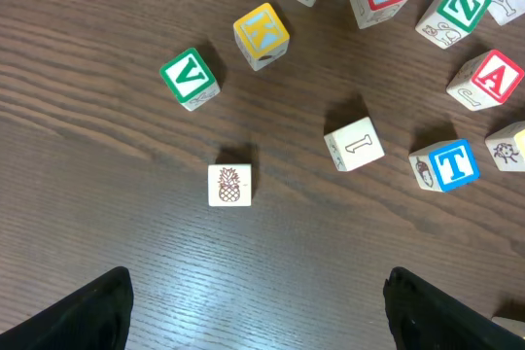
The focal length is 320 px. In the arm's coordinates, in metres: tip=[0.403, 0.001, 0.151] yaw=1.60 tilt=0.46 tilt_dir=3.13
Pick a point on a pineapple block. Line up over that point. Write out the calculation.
Pineapple block: pixel (228, 175)
Going straight down, the gripper lands at: (250, 217)
Error right in the picture ≈ -0.016 m
Error up in the picture ≈ 0.033 m
Picture right, in the arm's axes = (cos(yaw), sin(yaw)) = (cos(1.60), sin(1.60)) = (-0.029, 1.000)
Picture up, in the arm's axes = (-sin(yaw), cos(yaw)) = (-1.000, -0.029)
Move = error right × picture right + error up × picture up = -0.016 × (-0.029, 1.000) + 0.033 × (-1.000, -0.029) = (-0.033, -0.017) m
Goal = tip + move = (0.403, 0.001) + (-0.033, -0.017) = (0.370, -0.016) m
Length of the move = √((-0.033)² + (-0.017)²) = 0.037 m
Lined up to begin with (within 0.02 m)? 0.037 ≥ 0.02, so no
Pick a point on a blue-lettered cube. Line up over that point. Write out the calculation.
Blue-lettered cube: pixel (444, 165)
Going straight down, the gripper lands at: (250, 217)
Error right in the picture ≈ 0.137 m
Error up in the picture ≈ 0.042 m
Picture right, in the arm's axes = (cos(yaw), sin(yaw)) = (cos(1.60), sin(1.60)) = (-0.029, 1.000)
Picture up, in the arm's axes = (-sin(yaw), cos(yaw)) = (-1.000, -0.029)
Move = error right × picture right + error up × picture up = 0.137 × (-0.029, 1.000) + 0.042 × (-1.000, -0.029) = (-0.046, 0.136) m
Goal = tip + move = (0.403, 0.001) + (-0.046, 0.136) = (0.357, 0.137) m
Length of the move = √((-0.046)² + 0.136²) = 0.144 m
Lined up to begin with (within 0.02 m)? 0.144 ≥ 0.02, so no
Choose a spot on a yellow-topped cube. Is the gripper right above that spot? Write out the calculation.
Yellow-topped cube: pixel (261, 34)
Going straight down, the gripper lands at: (250, 217)
Error right in the picture ≈ 0.006 m
Error up in the picture ≈ 0.132 m
Picture right, in the arm's axes = (cos(yaw), sin(yaw)) = (cos(1.60), sin(1.60)) = (-0.029, 1.000)
Picture up, in the arm's axes = (-sin(yaw), cos(yaw)) = (-1.000, -0.029)
Move = error right × picture right + error up × picture up = 0.006 × (-0.029, 1.000) + 0.132 × (-1.000, -0.029) = (-0.132, 0.002) m
Goal = tip + move = (0.403, 0.001) + (-0.132, 0.002) = (0.271, 0.003) m
Length of the move = √((-0.132)² + 0.002²) = 0.132 m
Lined up (within 0.02 m)? 0.132 ≥ 0.02, so no
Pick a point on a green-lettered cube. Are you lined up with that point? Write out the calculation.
Green-lettered cube: pixel (190, 79)
Going straight down, the gripper lands at: (250, 217)
Error right in the picture ≈ -0.043 m
Error up in the picture ≈ 0.100 m
Picture right, in the arm's axes = (cos(yaw), sin(yaw)) = (cos(1.60), sin(1.60)) = (-0.029, 1.000)
Picture up, in the arm's axes = (-sin(yaw), cos(yaw)) = (-1.000, -0.029)
Move = error right × picture right + error up × picture up = -0.043 × (-0.029, 1.000) + 0.100 × (-1.000, -0.029) = (-0.099, -0.046) m
Goal = tip + move = (0.403, 0.001) + (-0.099, -0.046) = (0.304, -0.045) m
Length of the move = √((-0.099)² + (-0.046)²) = 0.109 m
Lined up (within 0.02 m)? 0.109 ≥ 0.02, so no
